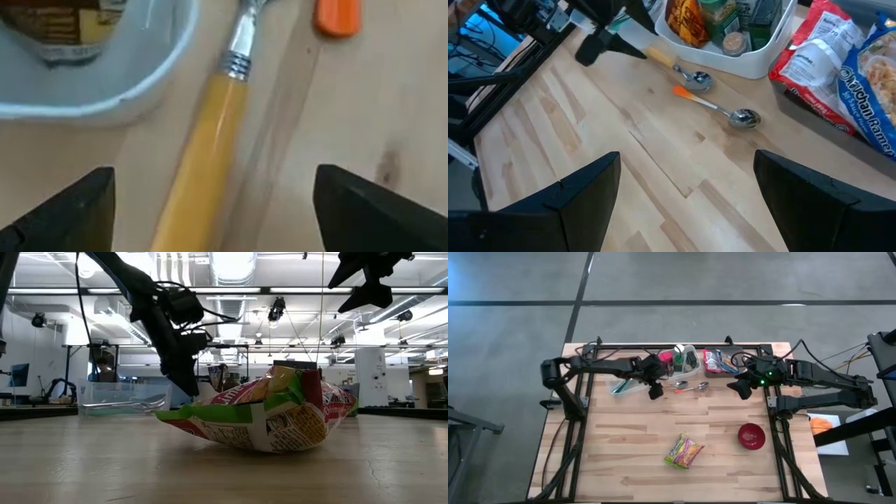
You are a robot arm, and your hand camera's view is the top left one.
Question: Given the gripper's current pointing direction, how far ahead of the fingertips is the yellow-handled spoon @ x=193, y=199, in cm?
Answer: 3.5 cm

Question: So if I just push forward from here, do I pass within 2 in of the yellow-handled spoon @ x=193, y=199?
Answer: Yes

